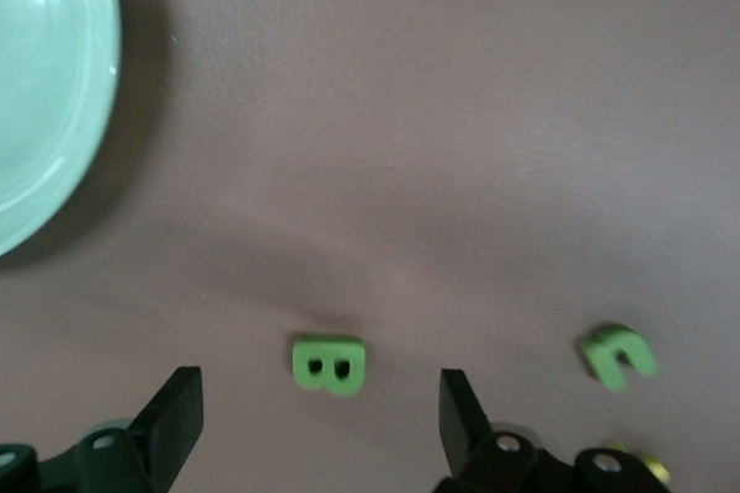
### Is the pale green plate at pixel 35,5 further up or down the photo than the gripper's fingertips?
Up.

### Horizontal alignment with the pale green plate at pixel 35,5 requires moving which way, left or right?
Left.

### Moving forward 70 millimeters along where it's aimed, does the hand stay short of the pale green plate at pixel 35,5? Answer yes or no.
No.

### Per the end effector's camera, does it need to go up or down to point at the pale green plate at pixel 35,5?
Up.

